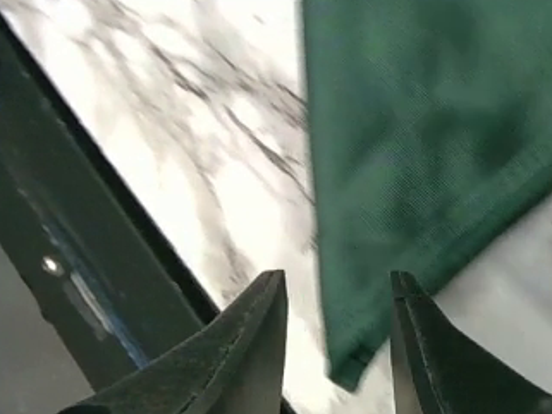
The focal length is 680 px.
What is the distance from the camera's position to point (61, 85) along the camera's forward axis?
303 mm

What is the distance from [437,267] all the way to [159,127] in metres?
0.130

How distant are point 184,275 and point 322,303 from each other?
0.329 ft

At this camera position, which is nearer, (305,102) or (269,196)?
(305,102)

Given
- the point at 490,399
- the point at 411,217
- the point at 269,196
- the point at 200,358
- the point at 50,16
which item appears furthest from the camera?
the point at 50,16

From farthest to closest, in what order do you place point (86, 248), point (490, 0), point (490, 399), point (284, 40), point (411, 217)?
1. point (86, 248)
2. point (284, 40)
3. point (411, 217)
4. point (490, 0)
5. point (490, 399)

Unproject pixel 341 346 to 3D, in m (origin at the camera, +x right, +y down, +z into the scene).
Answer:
(0.019, 0.040, 0.197)

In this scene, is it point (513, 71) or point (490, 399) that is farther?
point (513, 71)

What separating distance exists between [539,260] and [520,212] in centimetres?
1.4

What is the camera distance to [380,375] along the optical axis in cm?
21.3

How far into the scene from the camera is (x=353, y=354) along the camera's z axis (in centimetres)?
19.6

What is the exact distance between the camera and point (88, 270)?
0.340 metres

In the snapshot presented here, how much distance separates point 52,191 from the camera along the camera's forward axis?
0.342 m

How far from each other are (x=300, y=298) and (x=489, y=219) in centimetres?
8.9

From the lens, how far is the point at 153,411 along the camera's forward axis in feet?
0.255

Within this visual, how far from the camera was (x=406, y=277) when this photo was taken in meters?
0.137

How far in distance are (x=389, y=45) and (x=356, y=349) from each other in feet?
0.286

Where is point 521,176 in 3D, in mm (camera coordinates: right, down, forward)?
(56, -7, 148)

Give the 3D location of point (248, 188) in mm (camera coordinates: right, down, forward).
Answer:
(-9, -6, 231)

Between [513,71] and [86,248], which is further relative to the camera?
[86,248]

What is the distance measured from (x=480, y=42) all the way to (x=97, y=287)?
24.7 centimetres

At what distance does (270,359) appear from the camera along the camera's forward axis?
0.123 meters

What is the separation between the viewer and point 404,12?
15.4cm
